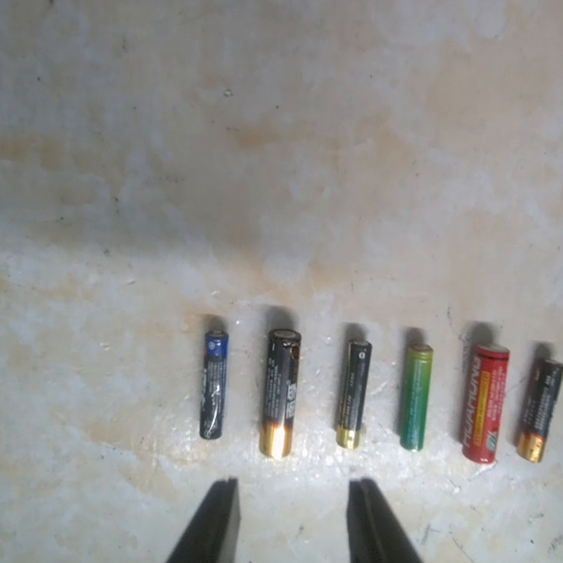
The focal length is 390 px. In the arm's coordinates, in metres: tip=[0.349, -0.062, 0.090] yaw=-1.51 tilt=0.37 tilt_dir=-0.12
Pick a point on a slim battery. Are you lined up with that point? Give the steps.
Slim battery: pixel (214, 373)
Spot straight below the gripper: (293, 392)
Gap right in the picture ≈ -0.032 m
Gap up in the picture ≈ 0.007 m
Picture right, in the arm's axes = (cos(yaw), sin(yaw)) = (cos(-1.51), sin(-1.51)) = (0.061, -0.998)
Picture up, in the arm's axes = (-sin(yaw), cos(yaw)) = (0.998, 0.061)
Move = gap right · picture right + gap up · picture up = -0.032 · (0.061, -0.998) + 0.007 · (0.998, 0.061) = (0.005, 0.032) m
Target = tip + move = (0.349, -0.062) + (0.005, 0.032) = (0.354, -0.030) m
Length of the move = √(0.005² + 0.032²) = 0.032 m
Lined up (within 0.02 m)? 0.032 ≥ 0.02, so no
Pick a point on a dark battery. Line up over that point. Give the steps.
Dark battery: pixel (350, 417)
Spot straight below the gripper: (293, 392)
Gap right in the picture ≈ 0.023 m
Gap up in the picture ≈ -0.012 m
Picture right, in the arm's axes = (cos(yaw), sin(yaw)) = (cos(-1.51), sin(-1.51)) = (0.061, -0.998)
Picture up, in the arm's axes = (-sin(yaw), cos(yaw)) = (0.998, 0.061)
Move = gap right · picture right + gap up · picture up = 0.023 · (0.061, -0.998) + (-0.012) · (0.998, 0.061) = (-0.011, -0.024) m
Target = tip + move = (0.349, -0.062) + (-0.011, -0.024) = (0.338, -0.086) m
Length of the move = √((-0.011)² + (-0.024)²) = 0.026 m
Lined up to begin with (within 0.02 m)? 0.026 ≥ 0.02, so no
